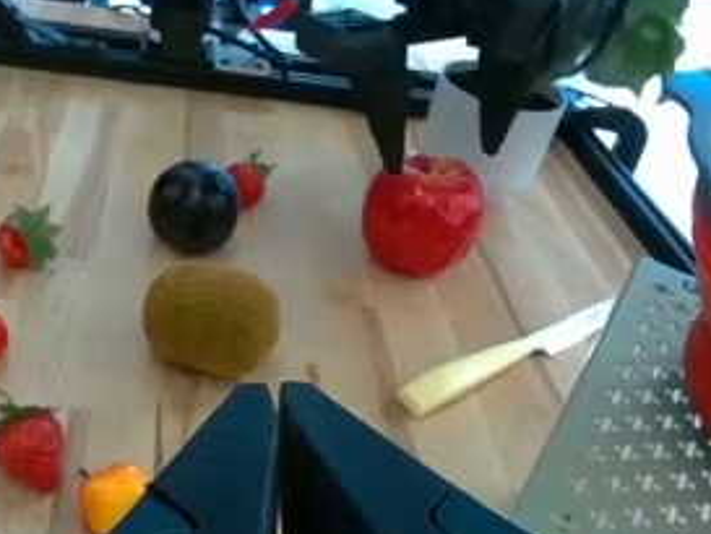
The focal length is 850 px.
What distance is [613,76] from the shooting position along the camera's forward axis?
1.892 feet

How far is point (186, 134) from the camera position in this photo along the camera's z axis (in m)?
0.671

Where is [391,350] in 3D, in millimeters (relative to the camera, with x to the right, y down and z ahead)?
(19, 48, 502)

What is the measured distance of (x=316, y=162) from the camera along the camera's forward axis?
2.234 feet

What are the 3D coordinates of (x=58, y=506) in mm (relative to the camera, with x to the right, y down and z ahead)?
(-128, 104, 351)

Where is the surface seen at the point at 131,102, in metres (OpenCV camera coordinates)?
(-0.190, -0.139, 0.700)

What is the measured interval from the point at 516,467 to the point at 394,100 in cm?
20.7

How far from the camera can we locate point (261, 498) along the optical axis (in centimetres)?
7.3

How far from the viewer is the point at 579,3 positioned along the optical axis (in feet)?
1.793

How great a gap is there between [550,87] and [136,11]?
43.1 cm

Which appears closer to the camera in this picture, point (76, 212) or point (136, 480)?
point (136, 480)

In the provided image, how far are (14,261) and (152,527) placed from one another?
1.462 ft

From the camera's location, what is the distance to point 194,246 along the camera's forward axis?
52.4 cm

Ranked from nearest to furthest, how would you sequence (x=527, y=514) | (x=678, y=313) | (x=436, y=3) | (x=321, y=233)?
(x=527, y=514) → (x=678, y=313) → (x=436, y=3) → (x=321, y=233)

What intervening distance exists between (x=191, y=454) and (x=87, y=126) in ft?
2.004

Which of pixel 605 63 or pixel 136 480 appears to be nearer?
pixel 136 480

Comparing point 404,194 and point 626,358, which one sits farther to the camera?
point 404,194

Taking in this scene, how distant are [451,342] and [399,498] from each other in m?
0.453

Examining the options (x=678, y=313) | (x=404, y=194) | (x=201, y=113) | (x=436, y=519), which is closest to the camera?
(x=436, y=519)

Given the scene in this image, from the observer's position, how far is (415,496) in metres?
0.075

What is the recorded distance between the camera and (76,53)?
2.349 ft

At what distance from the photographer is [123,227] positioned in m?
0.539

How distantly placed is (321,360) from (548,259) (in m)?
0.227
